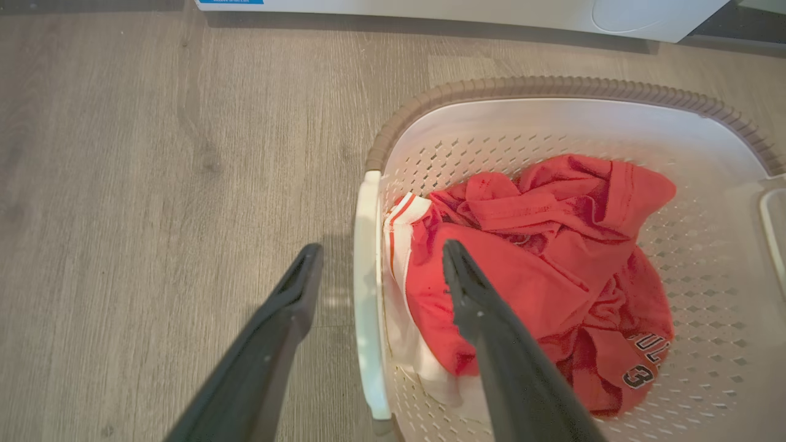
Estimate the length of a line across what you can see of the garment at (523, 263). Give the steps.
Physical span ≈ 24.1 cm
Endpoints: (411, 233), (667, 303)
Span in the image = √((667 − 411)² + (303 − 233)²) = 265 px
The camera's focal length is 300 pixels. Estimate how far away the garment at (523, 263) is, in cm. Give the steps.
Distance = focal length × physical span / span in the image = 300 × 24.1 / 265 = 27.3 cm
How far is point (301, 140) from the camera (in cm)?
33.0
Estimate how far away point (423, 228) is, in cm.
26.0
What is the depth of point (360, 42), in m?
0.371
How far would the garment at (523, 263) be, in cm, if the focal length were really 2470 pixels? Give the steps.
Distance = focal length × physical span / span in the image = 2470 × 24.1 / 265 = 224.6 cm
